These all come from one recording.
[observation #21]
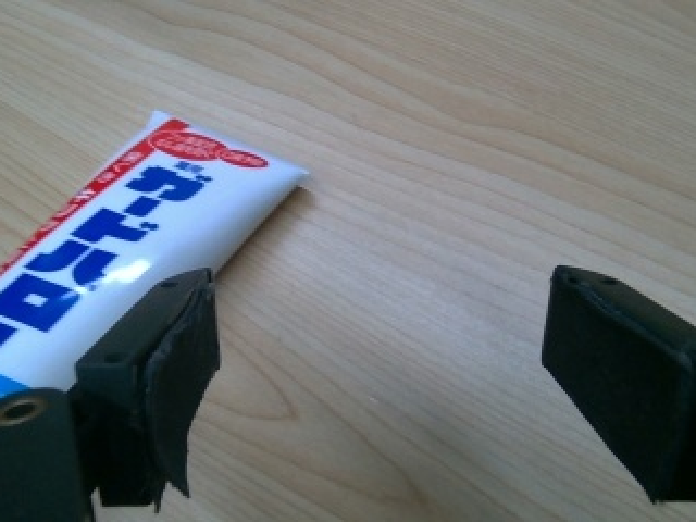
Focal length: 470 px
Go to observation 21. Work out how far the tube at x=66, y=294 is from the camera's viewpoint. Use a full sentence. The camera is separated from the tube at x=66, y=294 by 112 mm.
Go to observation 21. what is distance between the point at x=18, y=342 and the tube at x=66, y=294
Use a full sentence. The real-world distance between the point at x=18, y=342 and the tube at x=66, y=294 is approximately 14 mm.
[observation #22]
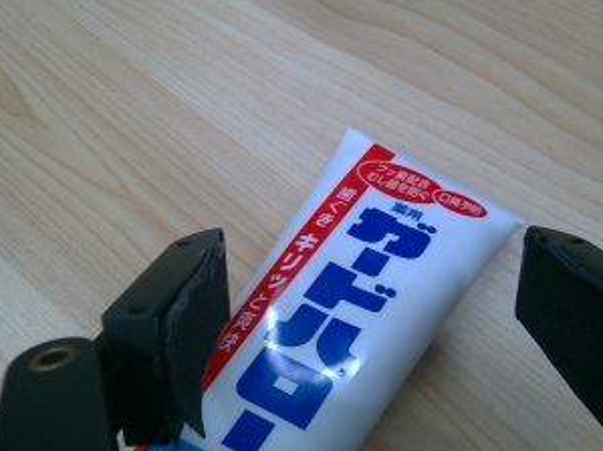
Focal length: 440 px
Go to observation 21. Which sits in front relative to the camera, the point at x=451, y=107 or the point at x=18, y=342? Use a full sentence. Between the point at x=451, y=107 and the point at x=18, y=342, the lens is nearest to the point at x=18, y=342.
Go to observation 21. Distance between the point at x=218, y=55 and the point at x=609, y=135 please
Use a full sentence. The real-world distance between the point at x=218, y=55 and the point at x=609, y=135 is approximately 156 mm.
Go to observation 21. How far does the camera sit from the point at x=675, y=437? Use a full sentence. In camera coordinates, the point at x=675, y=437 has a depth of 66 mm.
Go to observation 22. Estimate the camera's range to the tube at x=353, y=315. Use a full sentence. Relative to the camera, the tube at x=353, y=315 sits at a depth of 104 mm.
